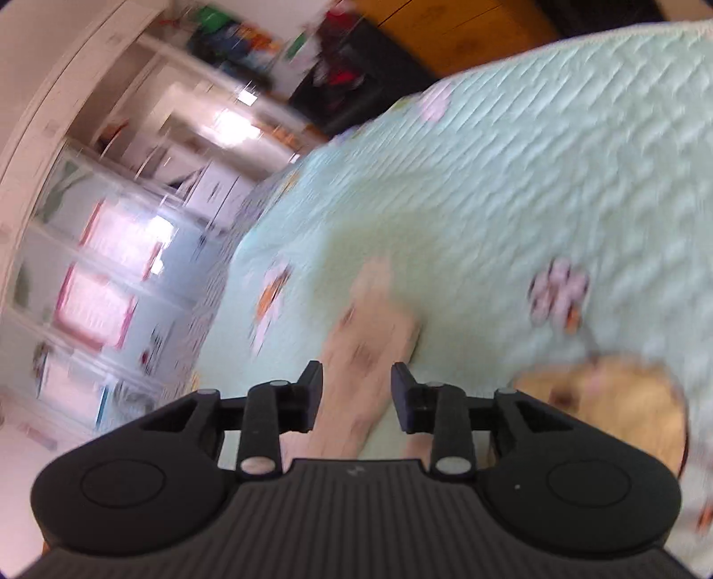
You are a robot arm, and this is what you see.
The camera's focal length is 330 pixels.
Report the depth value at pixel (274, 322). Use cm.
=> 39.8 cm
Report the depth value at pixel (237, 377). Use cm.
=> 44.1 cm
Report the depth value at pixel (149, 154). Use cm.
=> 197.3 cm
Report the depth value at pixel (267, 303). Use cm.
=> 45.8 cm
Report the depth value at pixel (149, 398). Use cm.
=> 206.6 cm
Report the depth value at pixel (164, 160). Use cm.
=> 213.9 cm
